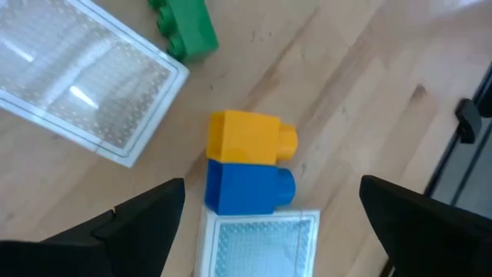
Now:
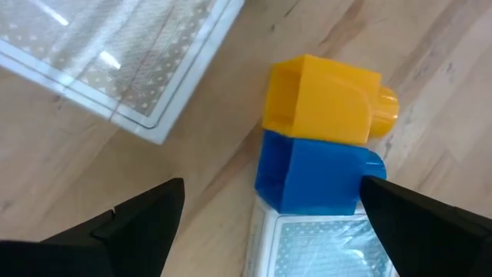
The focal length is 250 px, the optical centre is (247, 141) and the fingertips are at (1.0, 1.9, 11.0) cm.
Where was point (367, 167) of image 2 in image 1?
[279, 180]
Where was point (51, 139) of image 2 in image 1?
[49, 166]
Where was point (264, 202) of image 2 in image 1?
[207, 209]
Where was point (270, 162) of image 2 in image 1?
[211, 179]
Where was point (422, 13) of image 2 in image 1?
[319, 74]
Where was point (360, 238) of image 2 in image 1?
[280, 232]
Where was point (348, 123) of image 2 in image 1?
[262, 151]
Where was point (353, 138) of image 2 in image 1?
[266, 161]
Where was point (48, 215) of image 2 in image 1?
[43, 223]
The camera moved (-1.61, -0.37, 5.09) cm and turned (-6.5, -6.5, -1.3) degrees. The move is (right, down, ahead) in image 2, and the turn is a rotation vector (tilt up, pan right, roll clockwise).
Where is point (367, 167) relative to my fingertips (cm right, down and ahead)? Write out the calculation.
Match in image 1: (279, 180)
Lens distortion: small
Without the rotation = (279, 180) rotated by (6.5, 6.5, 1.3) degrees = (307, 153)
Parallax in x = 307 - 367 = -60 px
Pixels from centre = 307 - 247 = 60 px
Depth = (focal length * move right - pixels from centre * move ahead) / parallax = (250 * (-1.61) - 60 * 5.09) / (-60) = (-402.5 - 305.4) / (-60) = -707.9 / (-60) = 11.8 cm
Right of the camera = (x - centre x) * depth / focal length = (367 - 247) * 11.8 / 250 = 5.7 cm
Down from the camera = (y - centre y) * depth / focal length = (167 - 141) * 11.8 / 250 = 1.2 cm
From the fingertips = (right, down, depth) - fingertips = (5.7, 1.2, 11.8) - (1.0, 1.9, 11.0) = (4.7, -0.7, 0.8) cm
Is that point where the fingertips would close? maybe
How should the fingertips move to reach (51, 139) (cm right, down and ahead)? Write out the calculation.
Match in image 1: (49, 166)
Lens distortion: small
Without the rotation = (49, 166) rotated by (6.5, 6.5, 1.3) degrees = (92, 133)
Parallax in x = 92 - 51 = 41 px
Pixels from centre = 92 - 247 = -155 px
Depth = (focal length * move right - pixels from centre * move ahead) / parallax = (250 * (-1.61) - (-155) * 5.09) / 41 = (-402.5 - (-788.95)) / 41 = 386.45 / 41 = 9.4 cm
Right of the camera = (x - centre x) * depth / focal length = (51 - 247) * 9.4 / 250 = -7.4 cm
Down from the camera = (y - centre y) * depth / focal length = (139 - 141) * 9.4 / 250 = -0.1 cm
From the fingertips = (right, down, depth) - fingertips = (-7.4, -0.1, 9.4) - (1.0, 1.9, 11.0) = (-8.4, -2.0, -1.6) cm
Is that point where the fingertips would close? no
